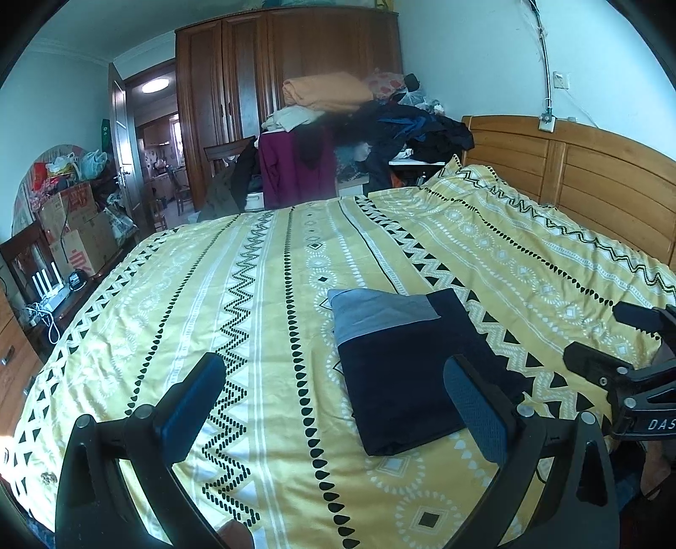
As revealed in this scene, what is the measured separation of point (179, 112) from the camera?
1.443m

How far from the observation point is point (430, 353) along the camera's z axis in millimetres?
381

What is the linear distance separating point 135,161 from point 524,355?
322.8 centimetres

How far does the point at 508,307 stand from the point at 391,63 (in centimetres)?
217.3

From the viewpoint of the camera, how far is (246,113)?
1609 mm

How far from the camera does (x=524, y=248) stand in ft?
2.100

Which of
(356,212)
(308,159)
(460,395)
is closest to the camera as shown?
(460,395)

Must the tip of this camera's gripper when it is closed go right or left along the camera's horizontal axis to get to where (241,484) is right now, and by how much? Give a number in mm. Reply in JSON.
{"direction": "left", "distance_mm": 119}

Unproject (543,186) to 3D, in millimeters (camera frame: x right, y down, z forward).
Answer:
(891, -408, 801)

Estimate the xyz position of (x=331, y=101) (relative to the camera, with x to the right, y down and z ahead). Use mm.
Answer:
(-36, -1140, 1363)

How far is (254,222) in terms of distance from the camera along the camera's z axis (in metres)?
1.089

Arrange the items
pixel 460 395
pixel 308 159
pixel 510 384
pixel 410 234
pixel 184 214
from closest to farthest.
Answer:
1. pixel 460 395
2. pixel 510 384
3. pixel 410 234
4. pixel 308 159
5. pixel 184 214

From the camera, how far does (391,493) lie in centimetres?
22.5

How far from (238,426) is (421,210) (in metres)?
1.029

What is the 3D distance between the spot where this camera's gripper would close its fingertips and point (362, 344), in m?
0.302

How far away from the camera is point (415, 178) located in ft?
4.637

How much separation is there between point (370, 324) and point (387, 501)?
297mm

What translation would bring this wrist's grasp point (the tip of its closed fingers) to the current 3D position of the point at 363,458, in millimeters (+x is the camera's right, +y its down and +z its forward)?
(34, 190, 143)

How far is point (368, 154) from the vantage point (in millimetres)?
1444

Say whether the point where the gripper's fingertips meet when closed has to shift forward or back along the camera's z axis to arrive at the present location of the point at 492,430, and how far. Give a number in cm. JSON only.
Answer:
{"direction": "back", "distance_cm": 7.0}

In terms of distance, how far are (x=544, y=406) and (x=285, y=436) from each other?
0.393m

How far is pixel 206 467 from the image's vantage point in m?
0.248

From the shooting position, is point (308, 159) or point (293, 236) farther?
point (308, 159)

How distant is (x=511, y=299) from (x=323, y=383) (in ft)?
1.518

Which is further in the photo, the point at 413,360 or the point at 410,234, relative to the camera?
the point at 410,234

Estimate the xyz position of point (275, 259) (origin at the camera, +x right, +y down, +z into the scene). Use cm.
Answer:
(-17.9, -6.4, 75.0)

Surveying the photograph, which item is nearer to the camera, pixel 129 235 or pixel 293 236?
pixel 293 236
